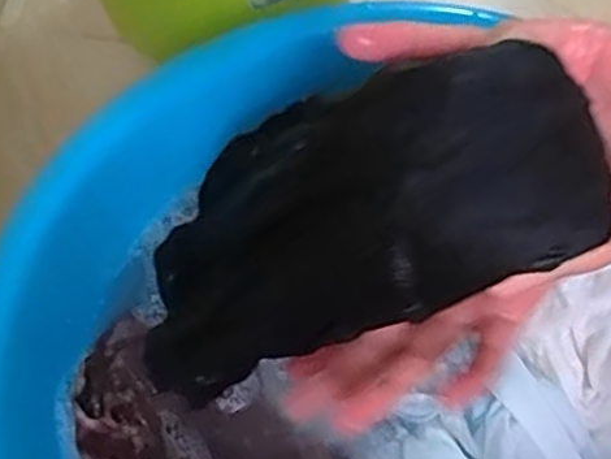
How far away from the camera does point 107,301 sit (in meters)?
0.574

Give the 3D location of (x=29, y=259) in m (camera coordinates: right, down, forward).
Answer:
(-0.166, 0.018, 0.499)

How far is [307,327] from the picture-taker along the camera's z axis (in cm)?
34.1

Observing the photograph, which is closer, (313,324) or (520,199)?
(520,199)

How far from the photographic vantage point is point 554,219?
0.876ft

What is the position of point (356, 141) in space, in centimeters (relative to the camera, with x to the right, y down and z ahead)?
(1.8, -3.2, 29.4)

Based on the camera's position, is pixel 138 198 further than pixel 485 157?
Yes

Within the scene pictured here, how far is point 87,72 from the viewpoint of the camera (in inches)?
31.36

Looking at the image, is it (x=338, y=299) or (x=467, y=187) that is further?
(x=338, y=299)

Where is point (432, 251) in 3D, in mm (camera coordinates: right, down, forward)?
(43, 8, 280)

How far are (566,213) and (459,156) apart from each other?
0.129 ft

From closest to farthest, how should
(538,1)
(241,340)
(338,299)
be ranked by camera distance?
1. (338,299)
2. (241,340)
3. (538,1)

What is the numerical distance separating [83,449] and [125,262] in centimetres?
13.7

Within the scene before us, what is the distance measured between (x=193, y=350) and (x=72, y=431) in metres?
0.190

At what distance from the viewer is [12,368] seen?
19.14 inches

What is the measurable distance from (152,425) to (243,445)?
6.2 centimetres

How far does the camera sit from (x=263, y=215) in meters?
0.337

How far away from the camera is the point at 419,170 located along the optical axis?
0.272 meters

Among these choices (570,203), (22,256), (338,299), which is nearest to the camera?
(570,203)

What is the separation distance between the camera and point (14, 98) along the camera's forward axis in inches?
30.17

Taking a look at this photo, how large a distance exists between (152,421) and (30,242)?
14.4 centimetres

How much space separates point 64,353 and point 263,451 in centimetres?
14.6

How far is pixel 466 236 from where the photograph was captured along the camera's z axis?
0.901ft
